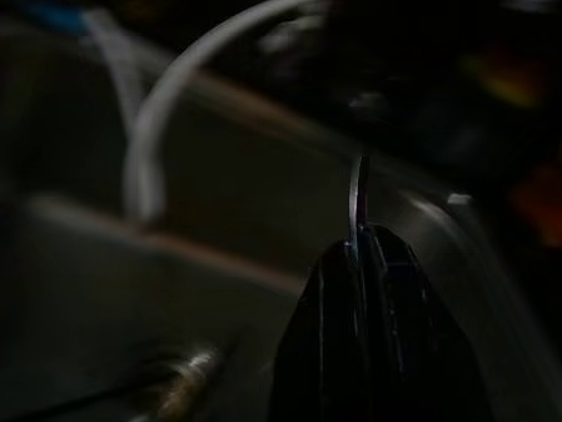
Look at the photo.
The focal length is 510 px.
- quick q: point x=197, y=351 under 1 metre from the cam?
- yes
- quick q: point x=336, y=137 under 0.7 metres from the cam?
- yes
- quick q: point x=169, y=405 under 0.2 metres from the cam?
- no
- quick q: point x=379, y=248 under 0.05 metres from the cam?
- no
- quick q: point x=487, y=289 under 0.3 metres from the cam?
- no
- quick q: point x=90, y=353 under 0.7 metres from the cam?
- yes
